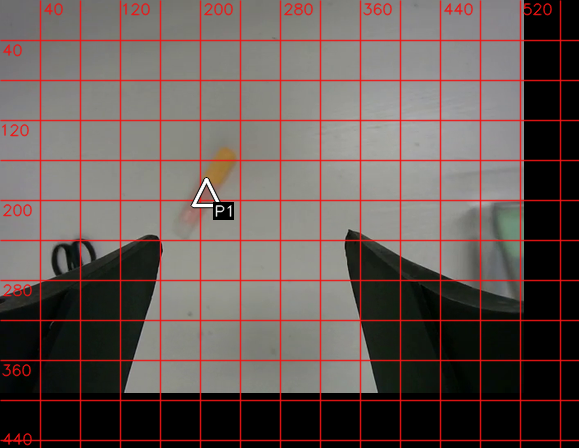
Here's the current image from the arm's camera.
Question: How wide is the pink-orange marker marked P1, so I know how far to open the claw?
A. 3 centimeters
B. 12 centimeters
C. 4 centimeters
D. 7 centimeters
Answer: A.

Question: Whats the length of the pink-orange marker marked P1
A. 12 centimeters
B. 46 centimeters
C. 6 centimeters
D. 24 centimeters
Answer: A.

